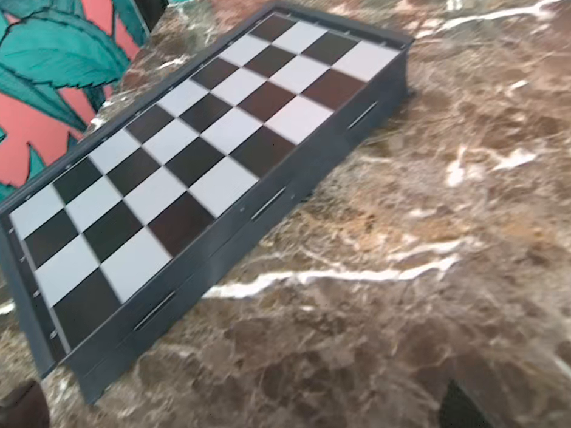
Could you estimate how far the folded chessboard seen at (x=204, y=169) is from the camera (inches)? 8.6 inches
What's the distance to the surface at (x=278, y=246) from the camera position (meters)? 0.225 meters
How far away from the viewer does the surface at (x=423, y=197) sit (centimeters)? 22.1 centimeters
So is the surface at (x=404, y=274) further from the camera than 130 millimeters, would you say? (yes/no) Yes
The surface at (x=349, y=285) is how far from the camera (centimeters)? 20.3 centimeters
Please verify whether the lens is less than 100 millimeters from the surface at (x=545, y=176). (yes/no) No
